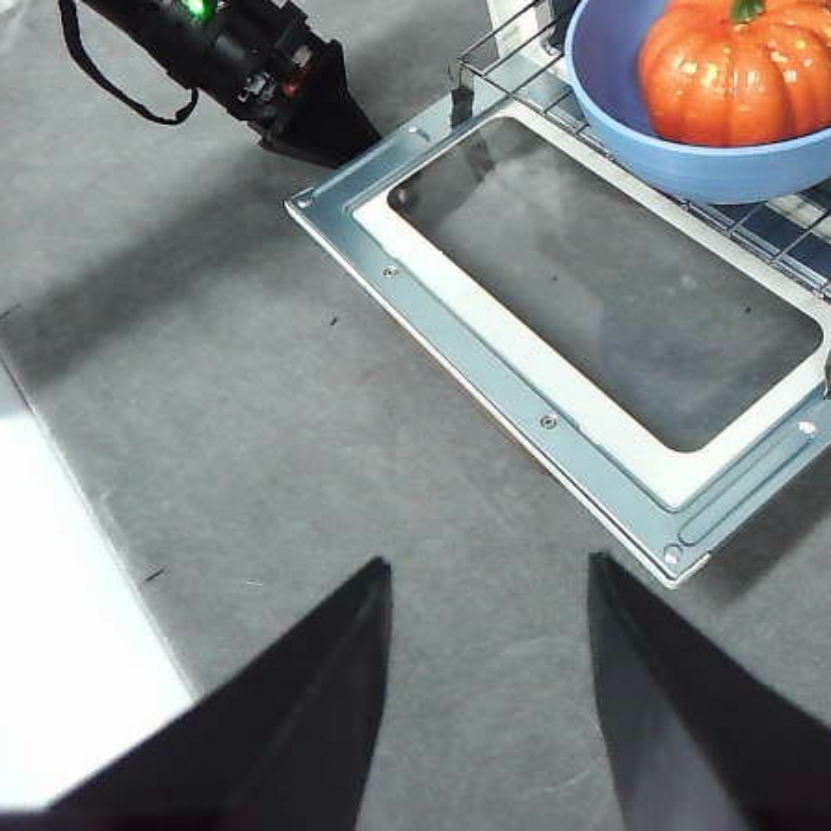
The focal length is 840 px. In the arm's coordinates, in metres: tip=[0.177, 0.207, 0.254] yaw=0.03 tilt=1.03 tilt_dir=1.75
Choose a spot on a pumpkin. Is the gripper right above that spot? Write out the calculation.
Pumpkin: at (750, 60)
Spot straight below the gripper: below the image
Error right in the image ≈ 0.078 m
Error up in the image ≈ 0.227 m
Image right, in the arm's axes = (cos(yaw), sin(yaw)) = (cos(0.03), sin(0.03)) = (1.000, 0.030)
Image up, in the arm's axes = (-sin(yaw), cos(yaw)) = (-0.030, 1.000)
Move = error right * image right + error up * image up = 0.078 * (1.000, 0.030) + 0.227 * (-0.030, 1.000) = (0.071, 0.229) m
Target = tip + move = (0.177, 0.207) + (0.071, 0.229) = (0.248, 0.436) m
Length of the move = sqrt(0.071^2 + 0.229^2) = 0.240 m
Lined up (within 0.02 m)? 0.240 >= 0.02, so no
